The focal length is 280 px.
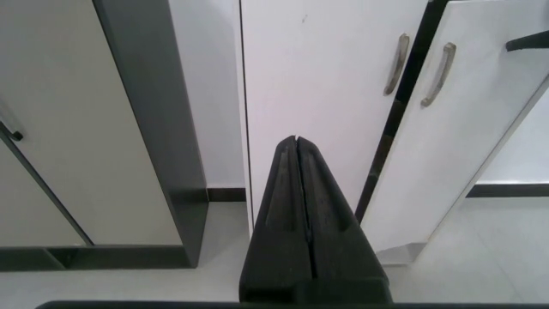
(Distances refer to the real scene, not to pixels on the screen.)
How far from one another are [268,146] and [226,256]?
1.775 ft

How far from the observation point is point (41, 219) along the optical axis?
68.9 centimetres

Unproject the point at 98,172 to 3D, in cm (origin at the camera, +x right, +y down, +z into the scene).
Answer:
(-34.9, 3.1, 57.2)

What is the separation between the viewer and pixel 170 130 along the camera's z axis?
63.6 centimetres

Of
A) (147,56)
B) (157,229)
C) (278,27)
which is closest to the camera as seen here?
(278,27)

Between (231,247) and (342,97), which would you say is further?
(231,247)

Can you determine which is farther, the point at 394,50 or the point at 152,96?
the point at 152,96

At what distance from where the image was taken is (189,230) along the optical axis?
79.4cm

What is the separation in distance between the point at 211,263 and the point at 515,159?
1094 millimetres

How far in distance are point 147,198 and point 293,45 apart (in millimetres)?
453

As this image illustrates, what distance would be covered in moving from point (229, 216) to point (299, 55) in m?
0.72

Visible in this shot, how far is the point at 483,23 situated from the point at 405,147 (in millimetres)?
225

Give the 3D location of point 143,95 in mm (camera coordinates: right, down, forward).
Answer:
(-225, -108, 498)

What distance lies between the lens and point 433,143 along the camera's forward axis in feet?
1.76

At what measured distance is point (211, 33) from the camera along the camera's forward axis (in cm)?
66.0

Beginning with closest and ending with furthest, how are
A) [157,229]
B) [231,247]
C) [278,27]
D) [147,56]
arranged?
[278,27] < [147,56] < [157,229] < [231,247]

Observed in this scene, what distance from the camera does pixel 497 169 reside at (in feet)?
3.37

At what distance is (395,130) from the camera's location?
507 mm

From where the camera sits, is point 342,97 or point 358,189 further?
point 358,189

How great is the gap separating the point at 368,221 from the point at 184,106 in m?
0.55

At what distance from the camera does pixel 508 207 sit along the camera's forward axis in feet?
3.42

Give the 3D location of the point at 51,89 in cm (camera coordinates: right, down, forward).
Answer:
(-34.2, -10.5, 44.3)

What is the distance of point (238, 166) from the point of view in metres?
0.96
